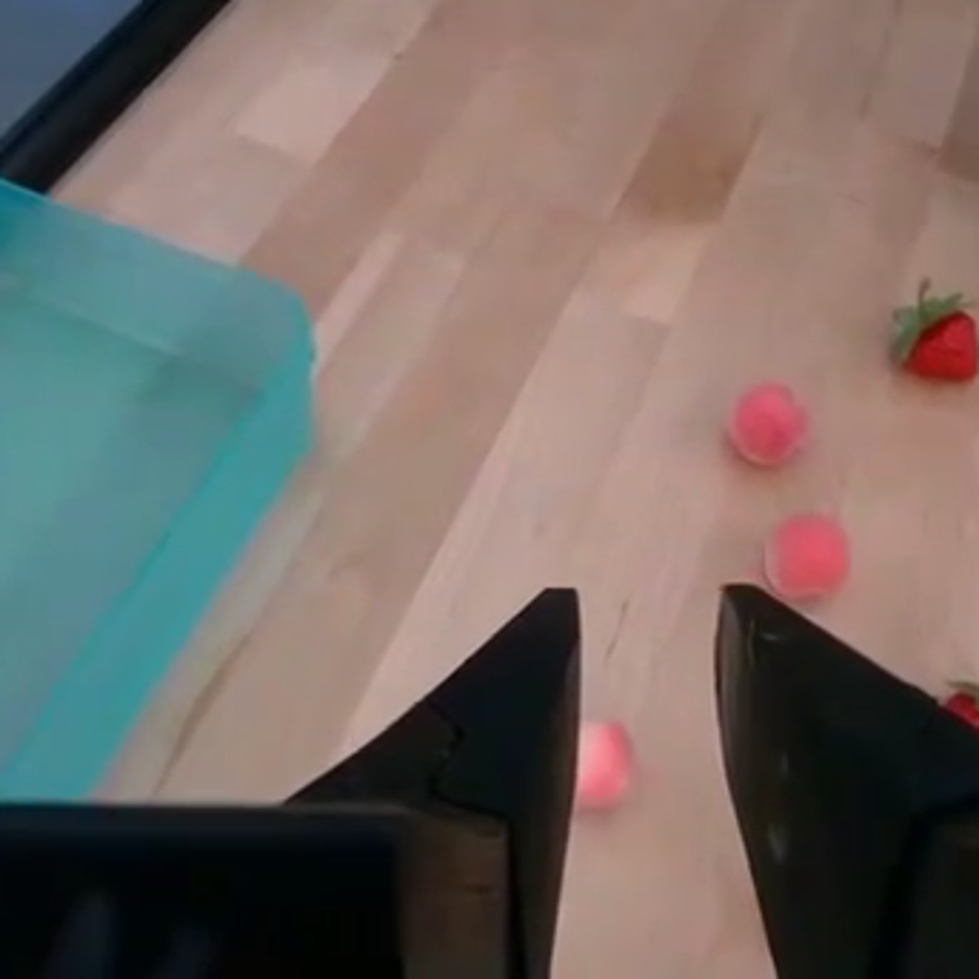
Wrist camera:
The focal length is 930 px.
The gripper must shift which way to line up with the pink fruit at (766, 426), left or right? Tell me briefly.
Right.
distance from fingertips to the strawberry at (937, 332), in cm? No need to be exact. Answer in a sentence.
It's 33 cm.
How much approach distance remains between the fingertips and the pink fruit at (766, 426), in cm? No need to be exact. Tell me briefly.
Around 26 cm forward.
